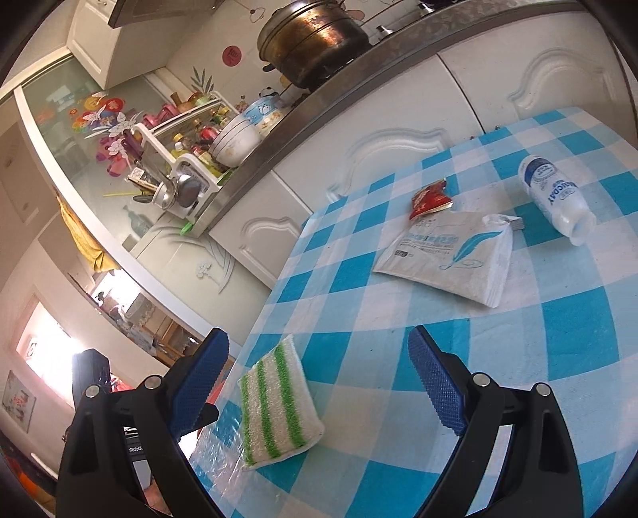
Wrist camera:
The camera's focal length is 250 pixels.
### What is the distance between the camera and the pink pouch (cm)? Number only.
not in frame

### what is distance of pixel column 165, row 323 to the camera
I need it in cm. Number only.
222.9

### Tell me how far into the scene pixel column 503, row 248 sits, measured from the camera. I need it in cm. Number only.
15.3

